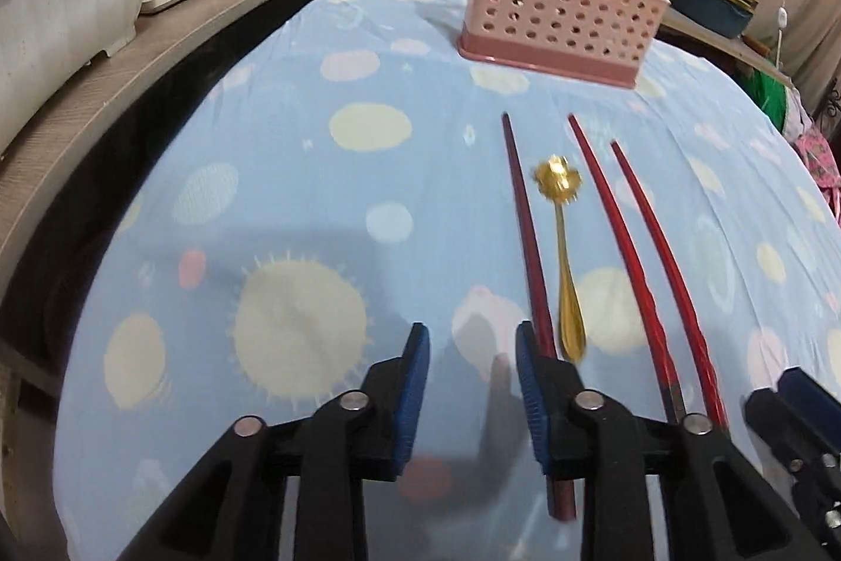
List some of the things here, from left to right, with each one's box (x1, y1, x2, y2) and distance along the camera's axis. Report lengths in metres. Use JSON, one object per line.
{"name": "red chopstick", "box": [502, 113, 577, 521], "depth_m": 0.106}
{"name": "gold spoon", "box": [534, 156, 586, 363], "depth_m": 0.199}
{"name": "red chopstick", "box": [568, 115, 686, 423], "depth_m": 0.140}

